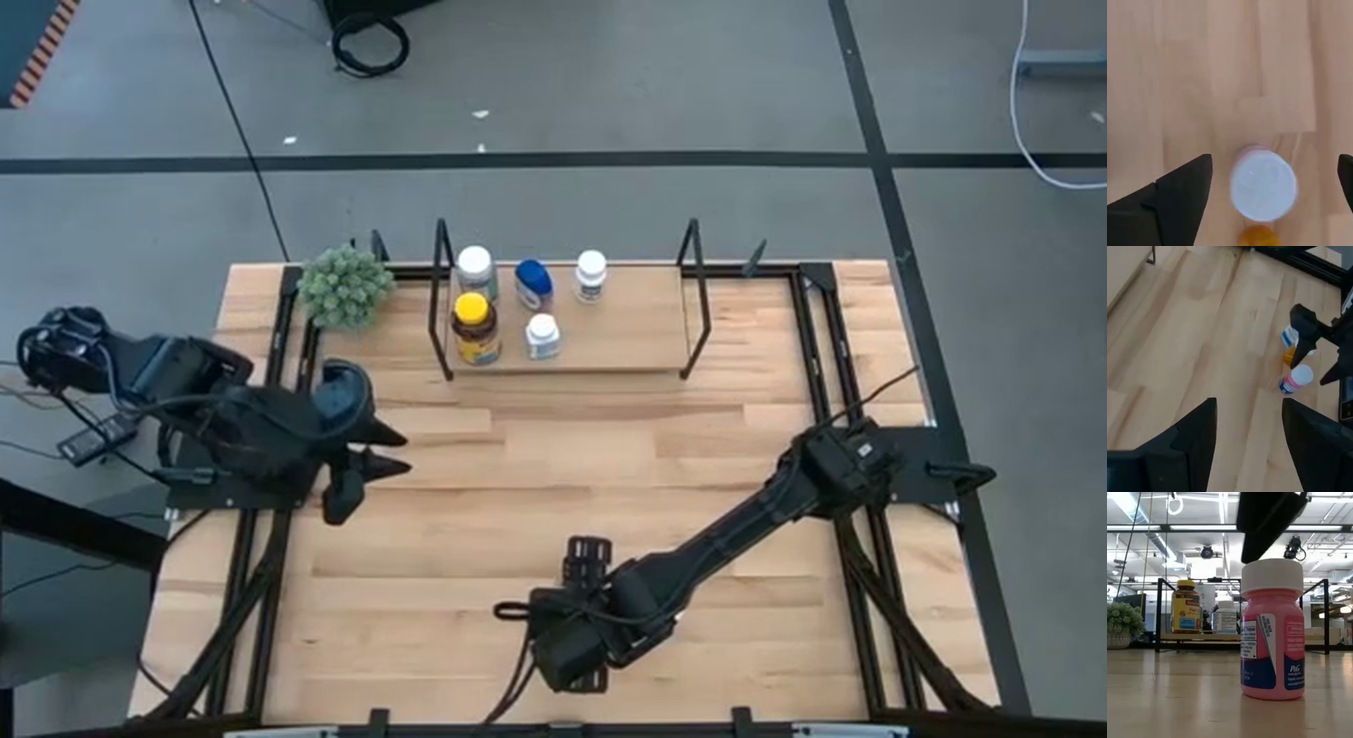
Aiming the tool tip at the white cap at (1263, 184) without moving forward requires 7 mm to the left and 19 mm down.
